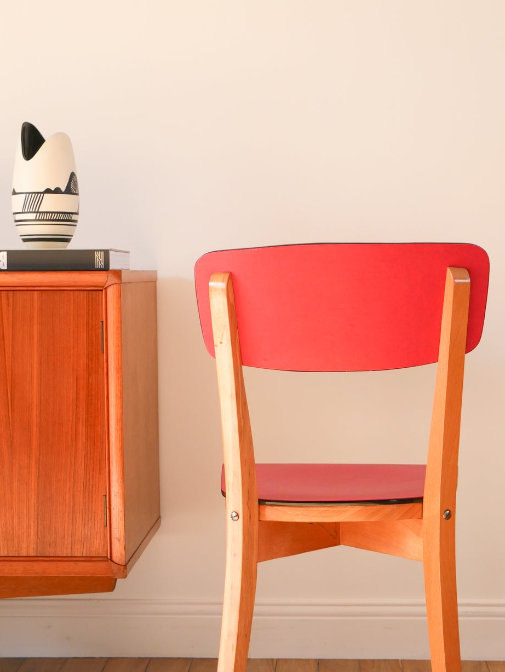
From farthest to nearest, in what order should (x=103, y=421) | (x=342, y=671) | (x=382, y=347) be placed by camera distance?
(x=342, y=671) → (x=103, y=421) → (x=382, y=347)

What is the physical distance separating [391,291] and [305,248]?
138 mm

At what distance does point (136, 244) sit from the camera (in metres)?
1.98

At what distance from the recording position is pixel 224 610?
4.32ft

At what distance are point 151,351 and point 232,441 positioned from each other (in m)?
0.65

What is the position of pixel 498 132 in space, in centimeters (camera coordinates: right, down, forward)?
(54, -45, 190)

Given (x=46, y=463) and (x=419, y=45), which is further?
(x=419, y=45)

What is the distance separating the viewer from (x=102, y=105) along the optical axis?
197cm

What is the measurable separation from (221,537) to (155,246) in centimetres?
69

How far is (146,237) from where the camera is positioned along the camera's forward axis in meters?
1.98

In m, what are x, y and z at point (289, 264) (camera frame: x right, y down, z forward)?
(0.05, -0.10, 1.24)

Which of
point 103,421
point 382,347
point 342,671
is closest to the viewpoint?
point 382,347

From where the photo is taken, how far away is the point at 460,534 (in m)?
1.96

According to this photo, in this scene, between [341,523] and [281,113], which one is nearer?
[341,523]

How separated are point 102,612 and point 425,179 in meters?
1.24

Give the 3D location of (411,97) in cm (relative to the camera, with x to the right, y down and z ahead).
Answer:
(35, -52, 191)

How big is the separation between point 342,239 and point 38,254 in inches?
26.9

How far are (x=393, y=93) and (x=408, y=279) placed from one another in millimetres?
826

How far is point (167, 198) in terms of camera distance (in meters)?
1.97

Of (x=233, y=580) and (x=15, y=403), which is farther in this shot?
(x=15, y=403)

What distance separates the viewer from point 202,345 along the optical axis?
1974 mm

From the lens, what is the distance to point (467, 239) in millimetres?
1922

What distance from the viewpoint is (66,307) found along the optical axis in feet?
5.23
